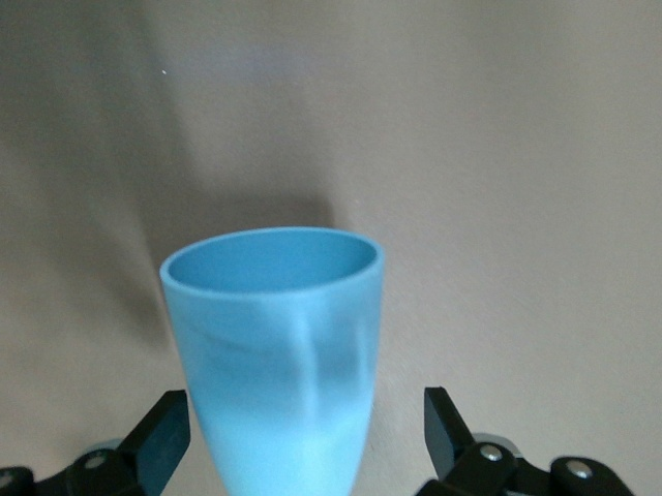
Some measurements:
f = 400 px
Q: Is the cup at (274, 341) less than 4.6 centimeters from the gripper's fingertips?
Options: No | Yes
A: No
